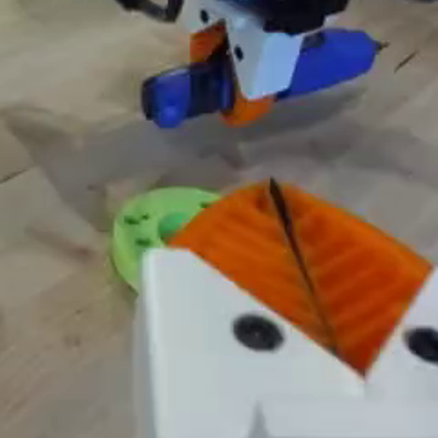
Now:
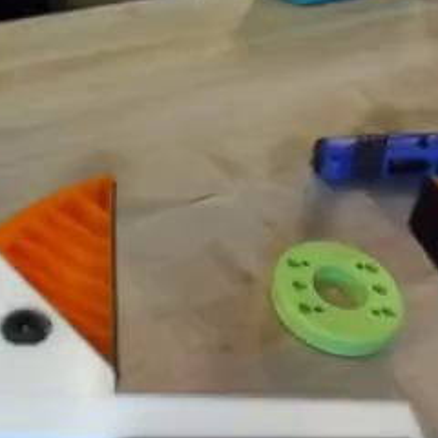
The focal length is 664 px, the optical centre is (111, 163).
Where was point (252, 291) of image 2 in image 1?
[91, 265]
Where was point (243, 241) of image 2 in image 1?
[69, 213]
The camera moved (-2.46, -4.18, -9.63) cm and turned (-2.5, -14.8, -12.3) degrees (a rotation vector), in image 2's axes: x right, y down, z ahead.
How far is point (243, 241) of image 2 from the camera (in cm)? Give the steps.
In image 1: (69, 213)
Lens distortion: small
Corrected for the turn = (69, 213) rotated by (2.5, 14.8, 12.3) degrees = (234, 193)
Shift in y = 193 − 241 = -48 px
Pixels from centre = 193 − 163 = 30 px
Depth = (focal length × move down − pixels from centre × move ahead) / shift = (664 × (-4.18) − 30 × (-9.63)) / (-48) = (-2775.52 − (-288.9)) / (-48) = -2486.62 / (-48) = 51.8 cm
